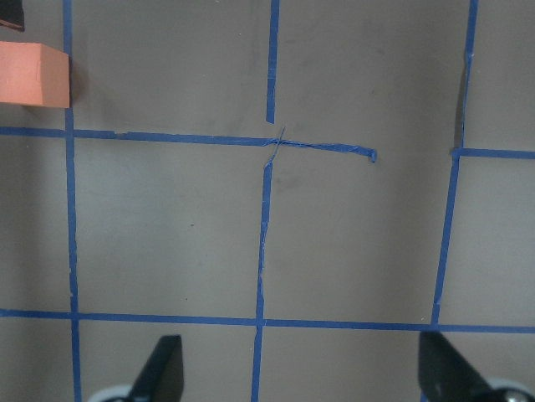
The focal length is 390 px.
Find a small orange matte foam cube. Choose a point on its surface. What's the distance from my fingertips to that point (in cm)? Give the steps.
Where the fingertips would meet: pixel (298, 342), depth: about 16.0 cm
Small orange matte foam cube: pixel (34, 69), depth: about 40.3 cm
Forward = object depth - fingertip depth = 40.3 - 16.0 = 24.3 cm
Right of the fingertips: about -25.6 cm
Down from the fingertips: about -19.7 cm
Straight-line distance = sqrt(forward^2 + right^2 + down^2) = sqrt(24.3^2 + (-25.6)^2 + (-19.7)^2) = 40.4 cm
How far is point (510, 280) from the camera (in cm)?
52.1
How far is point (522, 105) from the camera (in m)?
0.482
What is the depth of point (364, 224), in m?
0.502
